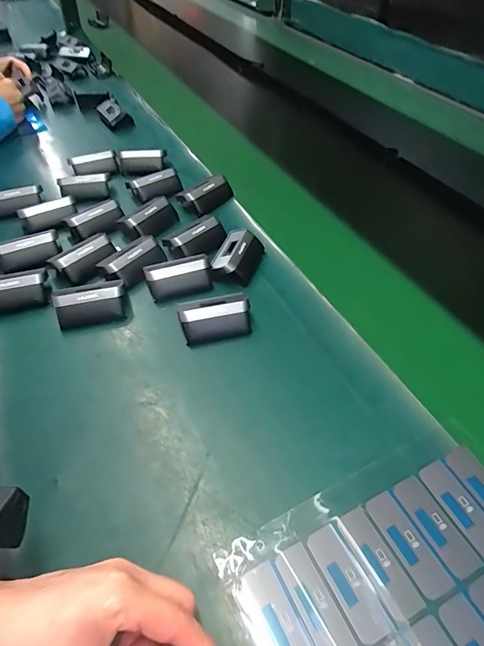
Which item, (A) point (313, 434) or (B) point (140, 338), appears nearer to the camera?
(A) point (313, 434)

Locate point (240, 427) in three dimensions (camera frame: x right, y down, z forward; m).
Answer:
(-0.001, 0.091, 0.358)

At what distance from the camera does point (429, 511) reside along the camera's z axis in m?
0.307

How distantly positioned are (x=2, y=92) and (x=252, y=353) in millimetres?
752

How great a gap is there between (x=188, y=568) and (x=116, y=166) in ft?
1.904

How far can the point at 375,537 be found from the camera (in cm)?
29.6

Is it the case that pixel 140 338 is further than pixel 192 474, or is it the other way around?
pixel 140 338

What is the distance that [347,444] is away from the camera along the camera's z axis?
345mm

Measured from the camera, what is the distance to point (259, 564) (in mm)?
284

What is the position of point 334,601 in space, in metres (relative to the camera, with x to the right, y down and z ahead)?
(0.061, 0.184, 0.270)

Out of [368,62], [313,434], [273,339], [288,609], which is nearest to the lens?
[288,609]

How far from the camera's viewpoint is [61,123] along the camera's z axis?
0.787 meters

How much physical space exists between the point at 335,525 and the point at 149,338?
0.814ft

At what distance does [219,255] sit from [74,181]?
28.3cm

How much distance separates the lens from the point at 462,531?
29.8 cm

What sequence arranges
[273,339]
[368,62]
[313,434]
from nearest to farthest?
[313,434] → [273,339] → [368,62]

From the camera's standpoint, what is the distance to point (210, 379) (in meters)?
0.390

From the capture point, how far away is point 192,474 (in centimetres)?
32.6

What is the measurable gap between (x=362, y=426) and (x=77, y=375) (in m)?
0.270

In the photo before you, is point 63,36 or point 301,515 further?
point 63,36

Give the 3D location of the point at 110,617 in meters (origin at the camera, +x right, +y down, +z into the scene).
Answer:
(-0.066, 0.148, 0.206)

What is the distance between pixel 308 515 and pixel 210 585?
0.275 ft

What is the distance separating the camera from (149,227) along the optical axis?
0.550m
